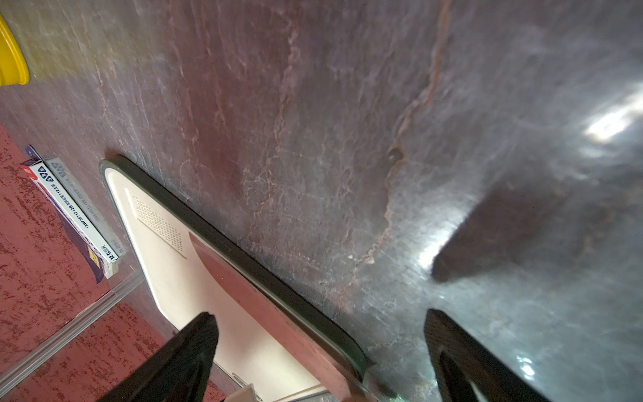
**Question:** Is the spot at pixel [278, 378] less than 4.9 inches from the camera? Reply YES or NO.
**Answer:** NO

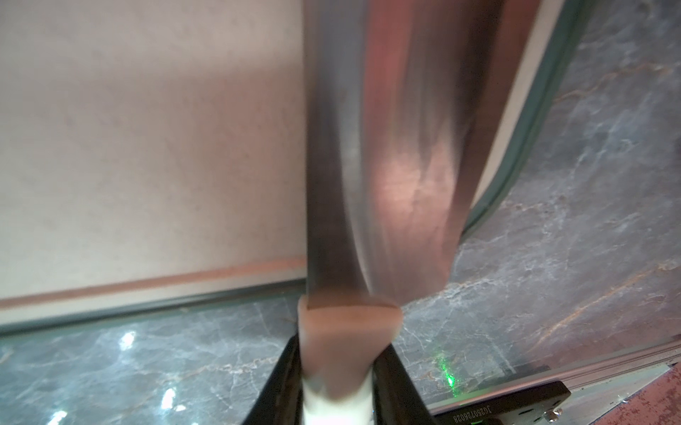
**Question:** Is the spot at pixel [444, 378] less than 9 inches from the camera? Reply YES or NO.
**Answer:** YES

